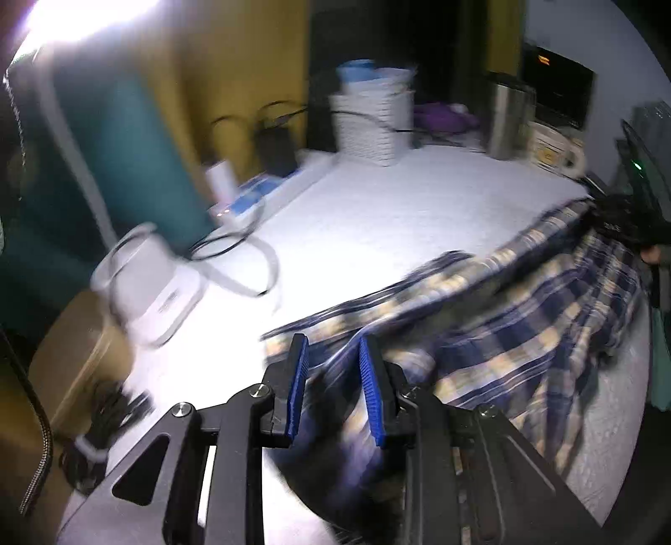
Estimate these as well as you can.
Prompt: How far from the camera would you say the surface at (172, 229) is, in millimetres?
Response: Its depth is about 252 mm.

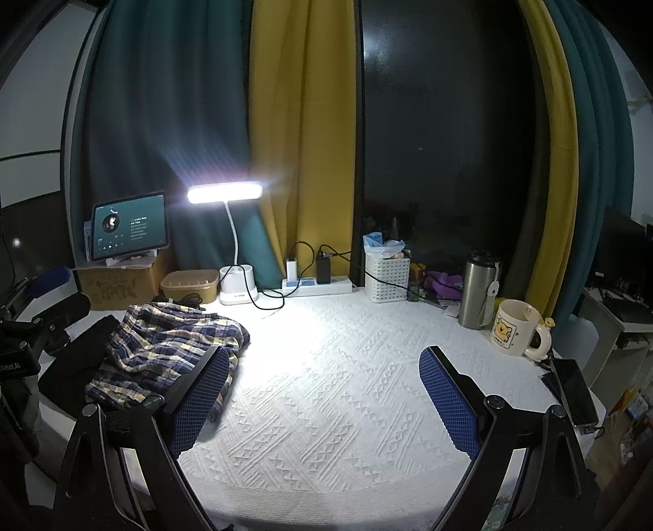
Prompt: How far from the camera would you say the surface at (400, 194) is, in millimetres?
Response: Its depth is about 650 mm.

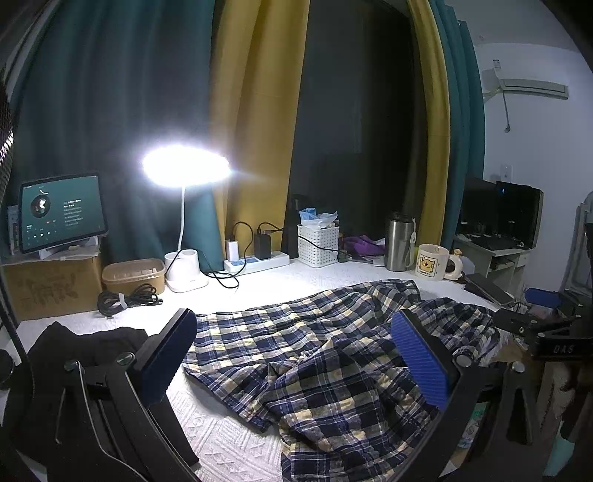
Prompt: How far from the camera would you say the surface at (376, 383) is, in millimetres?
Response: Its depth is about 214 mm.

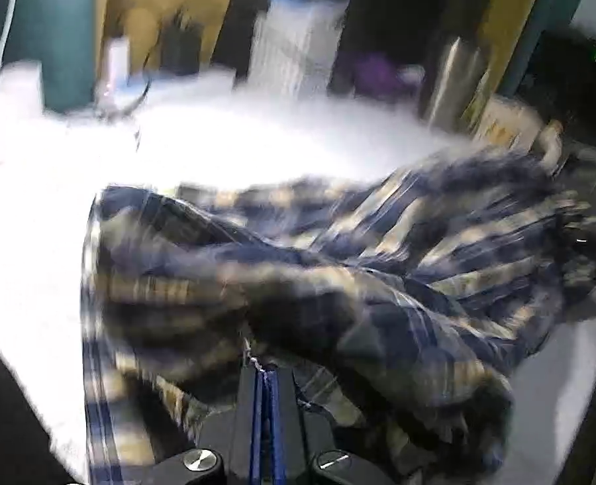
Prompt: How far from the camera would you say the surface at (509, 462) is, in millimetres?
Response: Its depth is about 195 mm.

